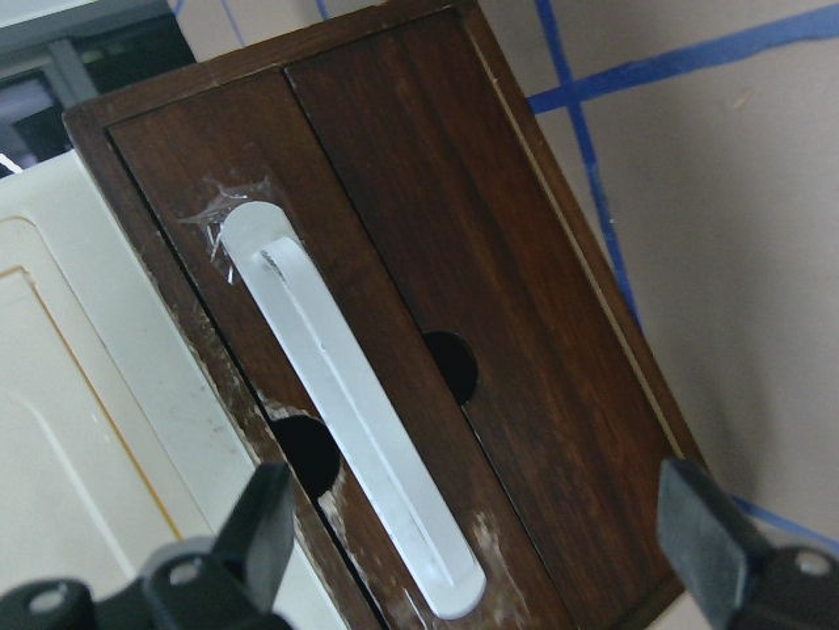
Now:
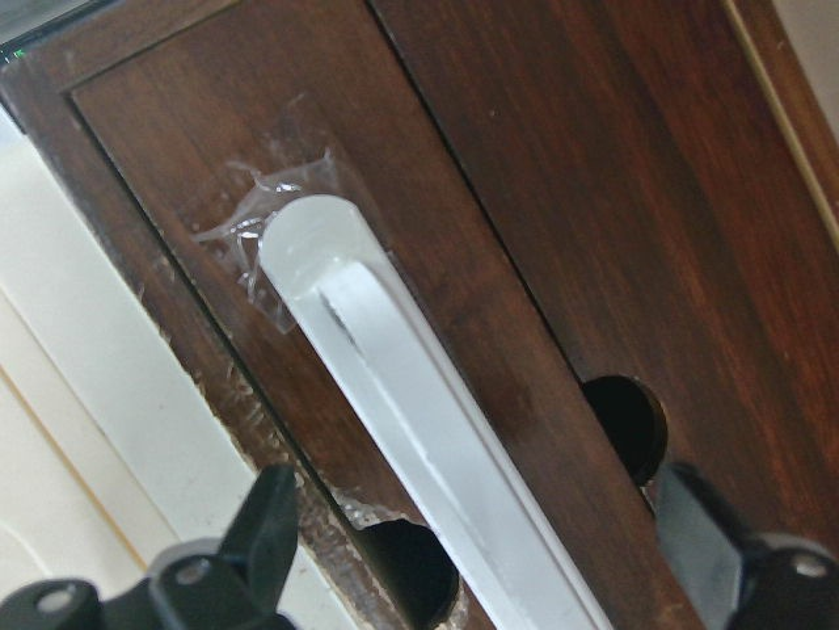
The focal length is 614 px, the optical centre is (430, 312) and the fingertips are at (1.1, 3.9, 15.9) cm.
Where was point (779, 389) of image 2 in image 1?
[549, 349]
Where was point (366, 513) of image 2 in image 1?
[279, 409]
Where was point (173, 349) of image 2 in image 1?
[159, 289]
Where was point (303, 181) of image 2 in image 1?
[250, 193]
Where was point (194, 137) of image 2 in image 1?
[184, 161]
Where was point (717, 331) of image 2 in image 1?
[508, 308]
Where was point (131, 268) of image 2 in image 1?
[136, 236]
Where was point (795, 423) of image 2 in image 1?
[560, 372]
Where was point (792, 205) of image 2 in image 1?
[551, 235]
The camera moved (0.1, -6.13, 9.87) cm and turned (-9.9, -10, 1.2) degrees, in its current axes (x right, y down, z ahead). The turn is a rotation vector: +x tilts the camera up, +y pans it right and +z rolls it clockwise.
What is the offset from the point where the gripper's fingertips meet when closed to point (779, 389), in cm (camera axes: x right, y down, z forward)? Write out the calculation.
Same point in image 1: (549, 349)
Lens distortion: small
Without the rotation = (549, 349) rotated by (9.9, 10, -1.2) degrees = (666, 238)
Disparity in y = 238 - 389 = -151 px
Pixels from centre = 238 - 312 = -74 px
Depth = (focal length × move down - pixels from centre × move ahead) / disparity = (614 × (-6.13) - (-74) × 9.87) / (-151) = (-3763.82 - (-730.38)) / (-151) = -3033.44 / (-151) = 20.1 cm
Right of the camera = (x - centre x) × depth / focal length = (779 - 430) × 20.1 / 614 = 11.4 cm
Down from the camera = (y - centre y) × depth / focal length = (389 - 312) × 20.1 / 614 = 2.5 cm
Offset = (right, down, depth) - fingertips = (11.4, 2.5, 20.1) - (1.1, 3.9, 15.9) = (10.3, -1.4, 4.2) cm
Is that point where the fingertips would close? no
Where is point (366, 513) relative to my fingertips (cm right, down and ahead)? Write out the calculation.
Same point in image 1: (279, 409)
Lens distortion: small
Without the rotation = (279, 409) rotated by (9.9, 10, -1.2) degrees = (391, 303)
Disparity in y = 303 - 513 = -210 px
Pixels from centre = 303 - 312 = -9 px
Depth = (focal length × move down - pixels from centre × move ahead) / disparity = (614 × (-6.13) - (-9) × 9.87) / (-210) = (-3763.82 - (-88.83)) / (-210) = -3674.99 / (-210) = 17.5 cm
Right of the camera = (x - centre x) × depth / focal length = (366 - 430) × 17.5 / 614 = -1.8 cm
Down from the camera = (y - centre y) × depth / focal length = (513 - 312) × 17.5 / 614 = 5.7 cm
Offset = (right, down, depth) - fingertips = (-1.8, 5.7, 17.5) - (1.1, 3.9, 15.9) = (-2.9, 1.8, 1.6) cm
Is that point where the fingertips would close? no
